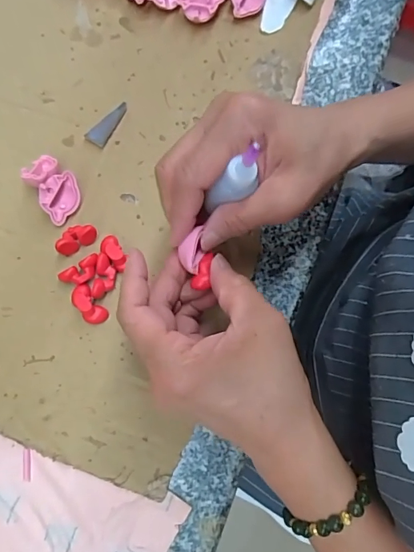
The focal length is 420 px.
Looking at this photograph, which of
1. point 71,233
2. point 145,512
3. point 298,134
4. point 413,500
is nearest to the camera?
point 413,500

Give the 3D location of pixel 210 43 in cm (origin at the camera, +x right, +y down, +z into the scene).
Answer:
(0.2, -19.3, 36.8)

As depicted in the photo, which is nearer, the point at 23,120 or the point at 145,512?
the point at 145,512

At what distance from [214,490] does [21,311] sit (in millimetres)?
181

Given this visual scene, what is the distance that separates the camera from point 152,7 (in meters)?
0.37

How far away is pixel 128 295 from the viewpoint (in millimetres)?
226

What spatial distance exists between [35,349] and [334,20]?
365 millimetres

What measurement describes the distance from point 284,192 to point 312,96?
0.17 metres

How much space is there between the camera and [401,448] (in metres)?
0.20

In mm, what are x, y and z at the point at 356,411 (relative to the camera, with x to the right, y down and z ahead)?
(111, 101, 317)

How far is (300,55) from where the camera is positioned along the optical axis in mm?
371

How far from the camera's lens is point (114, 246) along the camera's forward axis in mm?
300

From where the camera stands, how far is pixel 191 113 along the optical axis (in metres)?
0.35

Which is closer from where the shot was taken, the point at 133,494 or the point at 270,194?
the point at 270,194

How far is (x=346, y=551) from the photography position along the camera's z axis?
0.22 metres

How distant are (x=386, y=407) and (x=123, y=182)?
23.8 cm

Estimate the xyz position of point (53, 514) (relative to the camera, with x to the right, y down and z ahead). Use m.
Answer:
(-0.101, 0.157, 0.265)

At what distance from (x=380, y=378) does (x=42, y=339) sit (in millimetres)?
218

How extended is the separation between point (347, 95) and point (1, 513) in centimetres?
40.4

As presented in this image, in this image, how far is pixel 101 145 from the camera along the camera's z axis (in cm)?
33.7

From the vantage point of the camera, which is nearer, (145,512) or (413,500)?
(413,500)

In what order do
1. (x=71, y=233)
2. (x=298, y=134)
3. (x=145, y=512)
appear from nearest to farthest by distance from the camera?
(x=298, y=134), (x=145, y=512), (x=71, y=233)

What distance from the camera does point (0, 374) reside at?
0.933 ft
